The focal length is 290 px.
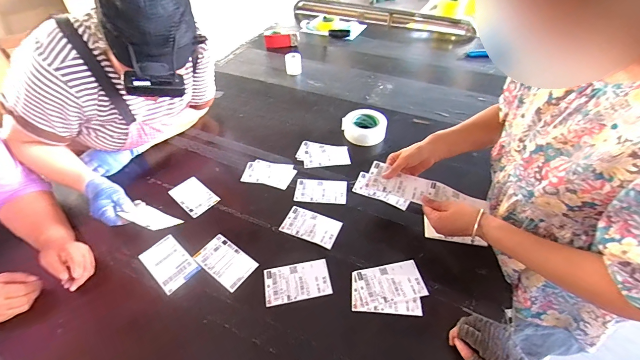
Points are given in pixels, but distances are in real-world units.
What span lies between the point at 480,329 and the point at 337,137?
69.1 cm

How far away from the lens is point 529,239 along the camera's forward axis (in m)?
0.509

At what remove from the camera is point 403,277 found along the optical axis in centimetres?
63.8

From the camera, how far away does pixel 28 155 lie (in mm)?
719

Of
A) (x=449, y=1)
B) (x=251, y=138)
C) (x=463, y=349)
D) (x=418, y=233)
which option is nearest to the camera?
(x=463, y=349)

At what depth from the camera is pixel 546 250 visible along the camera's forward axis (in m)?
0.495

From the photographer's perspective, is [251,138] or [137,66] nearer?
[137,66]

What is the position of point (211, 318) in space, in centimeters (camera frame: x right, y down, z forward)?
(-21.2, 27.1, 57.5)

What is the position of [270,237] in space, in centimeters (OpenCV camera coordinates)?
(-11.8, 13.7, 70.4)

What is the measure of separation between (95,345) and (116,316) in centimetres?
5.3

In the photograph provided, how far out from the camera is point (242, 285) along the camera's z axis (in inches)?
24.53

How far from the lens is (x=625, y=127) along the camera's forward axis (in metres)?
0.376

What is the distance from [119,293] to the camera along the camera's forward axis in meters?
0.612

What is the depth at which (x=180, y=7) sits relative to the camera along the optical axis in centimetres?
57.3

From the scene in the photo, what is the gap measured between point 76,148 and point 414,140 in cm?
116.5

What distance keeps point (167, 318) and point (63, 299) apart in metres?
0.234

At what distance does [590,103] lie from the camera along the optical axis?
17.39 inches

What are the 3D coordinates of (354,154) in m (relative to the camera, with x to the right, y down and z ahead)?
(0.116, -0.085, 0.976)

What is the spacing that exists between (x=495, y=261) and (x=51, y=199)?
1075 millimetres

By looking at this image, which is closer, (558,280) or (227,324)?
(558,280)

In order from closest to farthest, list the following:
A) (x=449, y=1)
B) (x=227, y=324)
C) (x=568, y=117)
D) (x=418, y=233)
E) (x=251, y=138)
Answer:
(x=568, y=117) < (x=227, y=324) < (x=418, y=233) < (x=251, y=138) < (x=449, y=1)

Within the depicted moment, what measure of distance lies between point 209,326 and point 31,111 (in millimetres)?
633

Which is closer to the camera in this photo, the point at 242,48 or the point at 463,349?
the point at 463,349
